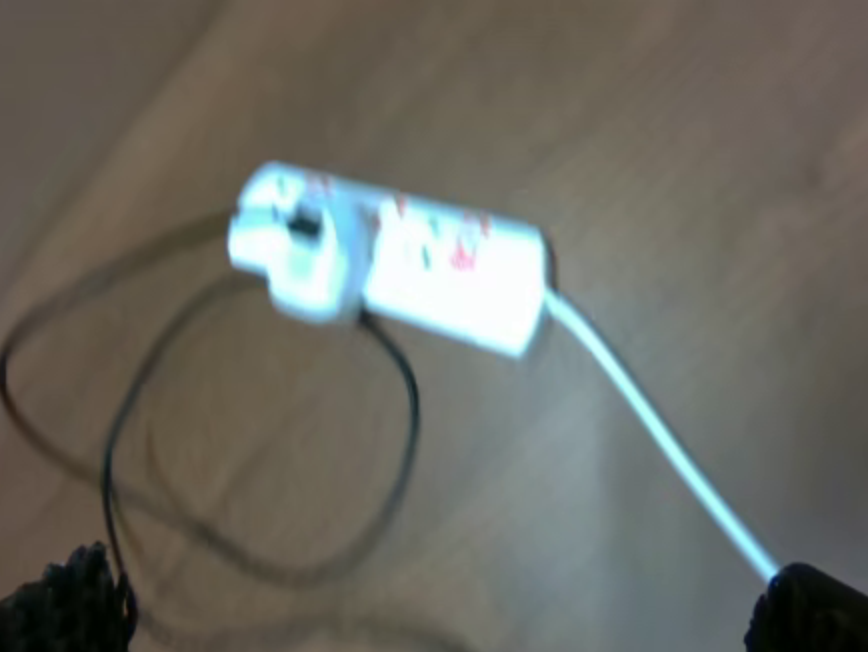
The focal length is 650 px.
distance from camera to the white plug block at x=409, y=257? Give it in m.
It's about 0.372 m away.
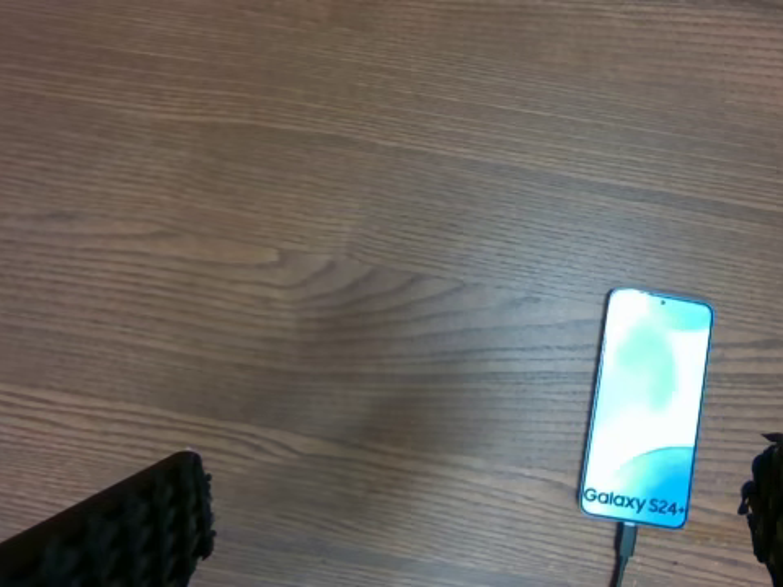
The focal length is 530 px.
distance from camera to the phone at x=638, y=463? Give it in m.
It's about 0.363 m away.
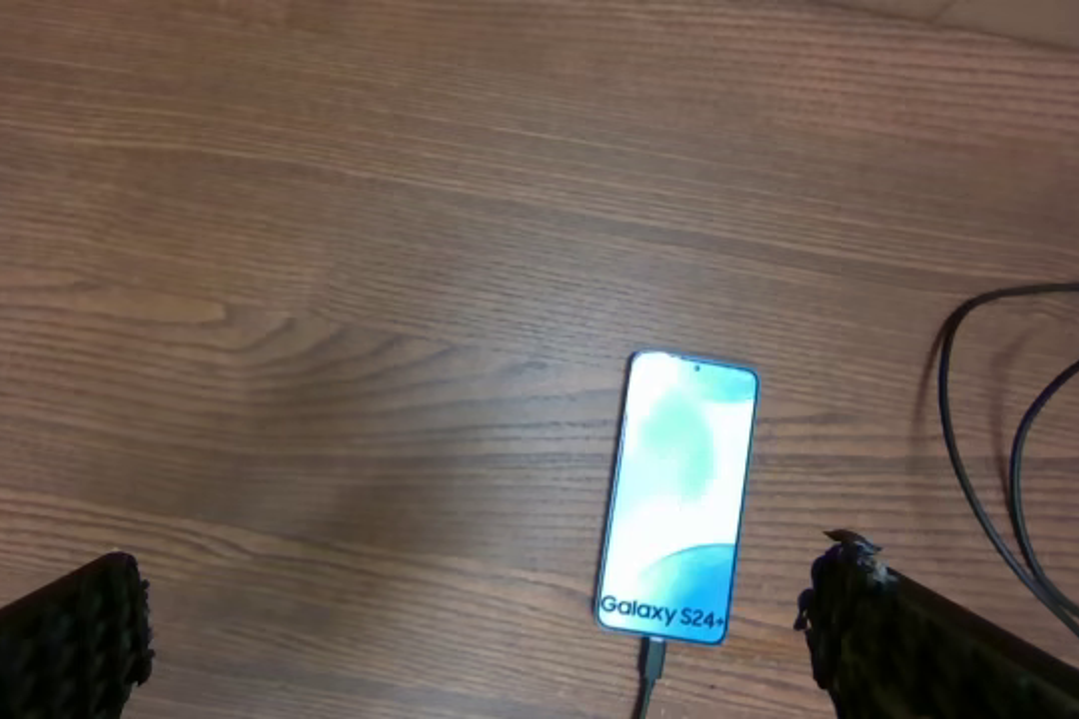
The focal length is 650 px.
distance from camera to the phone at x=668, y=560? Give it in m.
It's about 0.364 m away.
